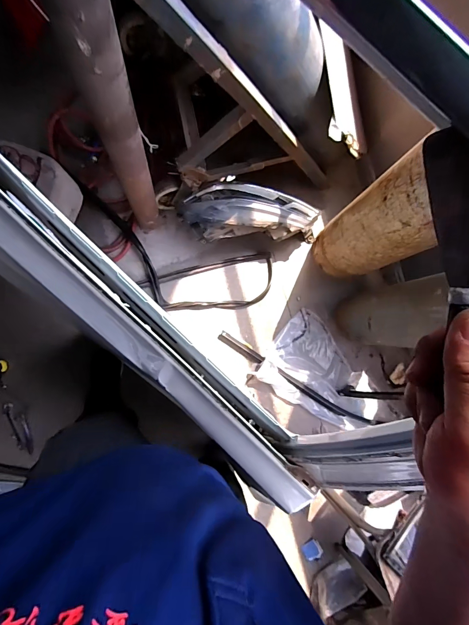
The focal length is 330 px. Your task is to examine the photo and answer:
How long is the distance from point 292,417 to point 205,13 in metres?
1.308

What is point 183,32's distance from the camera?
0.596 m

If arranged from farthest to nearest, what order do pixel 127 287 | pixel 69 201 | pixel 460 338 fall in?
1. pixel 69 201
2. pixel 127 287
3. pixel 460 338

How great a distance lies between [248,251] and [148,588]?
4.302 ft

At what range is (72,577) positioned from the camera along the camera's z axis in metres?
0.153

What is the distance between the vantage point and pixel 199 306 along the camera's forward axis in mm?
1360

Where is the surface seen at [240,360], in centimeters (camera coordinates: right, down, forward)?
(2.7, 19.9, 136.9)

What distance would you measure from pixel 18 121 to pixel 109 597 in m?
1.992

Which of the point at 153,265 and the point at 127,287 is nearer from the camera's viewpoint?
the point at 127,287

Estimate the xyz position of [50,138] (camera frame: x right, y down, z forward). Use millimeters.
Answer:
(-699, -660, 1249)

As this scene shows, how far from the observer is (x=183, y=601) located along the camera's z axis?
0.557 ft

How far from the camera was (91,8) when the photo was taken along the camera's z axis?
1.391ft

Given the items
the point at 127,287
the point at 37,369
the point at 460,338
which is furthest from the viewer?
the point at 37,369

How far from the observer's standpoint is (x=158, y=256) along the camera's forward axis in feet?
4.426

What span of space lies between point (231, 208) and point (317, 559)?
1.442 metres

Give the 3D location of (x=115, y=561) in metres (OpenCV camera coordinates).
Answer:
(-0.062, 0.130, 0.171)

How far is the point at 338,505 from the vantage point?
1167 mm

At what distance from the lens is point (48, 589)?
0.143 m

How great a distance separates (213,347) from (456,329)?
1.213m

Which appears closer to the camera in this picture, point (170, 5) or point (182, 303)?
point (170, 5)

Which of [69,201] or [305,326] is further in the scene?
[305,326]

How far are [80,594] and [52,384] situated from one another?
1301 millimetres

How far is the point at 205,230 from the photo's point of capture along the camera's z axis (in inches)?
48.35
